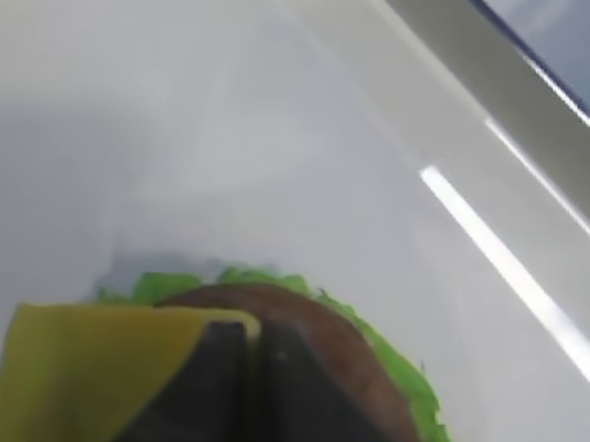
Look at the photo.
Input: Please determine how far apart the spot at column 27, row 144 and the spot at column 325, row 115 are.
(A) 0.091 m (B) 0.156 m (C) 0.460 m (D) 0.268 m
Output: (A) 0.091 m
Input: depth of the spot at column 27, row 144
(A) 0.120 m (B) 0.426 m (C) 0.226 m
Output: (C) 0.226 m
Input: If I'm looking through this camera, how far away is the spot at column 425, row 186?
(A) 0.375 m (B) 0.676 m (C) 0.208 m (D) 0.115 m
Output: (C) 0.208 m
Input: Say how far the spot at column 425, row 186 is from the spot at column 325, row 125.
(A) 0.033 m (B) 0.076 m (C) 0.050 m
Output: (A) 0.033 m
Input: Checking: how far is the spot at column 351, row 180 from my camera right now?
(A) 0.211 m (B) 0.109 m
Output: (A) 0.211 m
